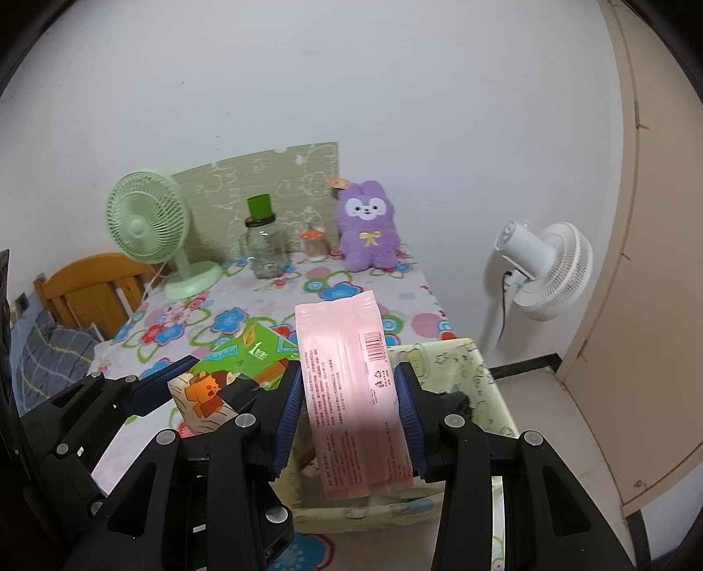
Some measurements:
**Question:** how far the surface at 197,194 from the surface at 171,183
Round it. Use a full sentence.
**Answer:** The distance of the surface at 197,194 from the surface at 171,183 is about 0.21 m.

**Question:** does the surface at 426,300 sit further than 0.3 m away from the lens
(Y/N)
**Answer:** Y

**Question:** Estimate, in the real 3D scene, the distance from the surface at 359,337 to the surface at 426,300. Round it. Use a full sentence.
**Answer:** The distance separating the surface at 359,337 and the surface at 426,300 is roughly 0.40 m.

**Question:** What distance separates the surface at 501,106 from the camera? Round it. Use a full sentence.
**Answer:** Along the camera's viewing axis, the surface at 501,106 is 0.50 m out.

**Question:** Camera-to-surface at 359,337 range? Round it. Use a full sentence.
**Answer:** The range from the camera to the surface at 359,337 is 0.12 m.

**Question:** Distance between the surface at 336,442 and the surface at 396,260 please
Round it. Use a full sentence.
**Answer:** As the crow flies, the surface at 336,442 to the surface at 396,260 is 0.53 m.

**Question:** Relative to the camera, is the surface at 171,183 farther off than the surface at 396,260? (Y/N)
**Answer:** N

